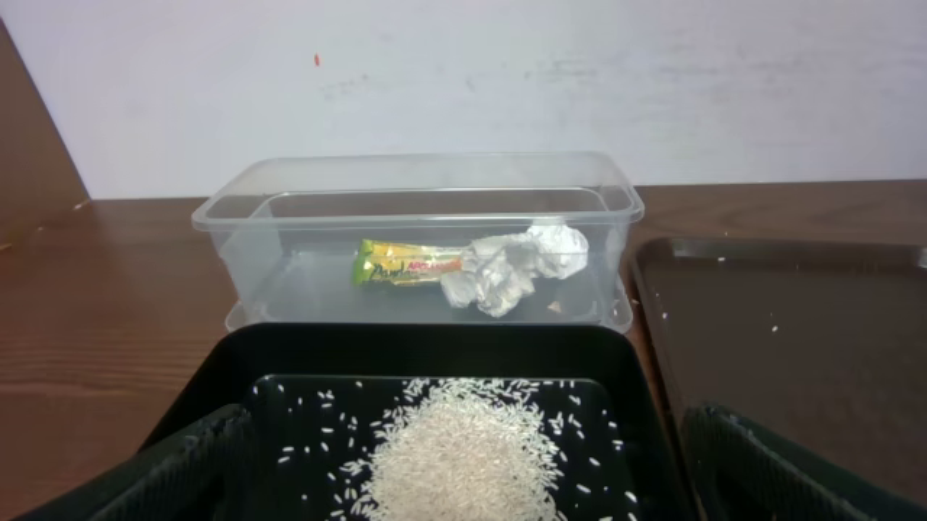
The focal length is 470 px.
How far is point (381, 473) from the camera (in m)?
0.266
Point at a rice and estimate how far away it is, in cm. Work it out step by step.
Location: (464, 458)
Edges: (375, 450), (558, 450)
Apparent size = 558 - 375 = 183 px
Actual size ≈ 10.8 cm
Depth = focal length · actual size / apparent size = 470 · 10.8 / 183 = 27.7 cm
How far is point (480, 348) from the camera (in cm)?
32.2
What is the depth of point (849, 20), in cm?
51.4
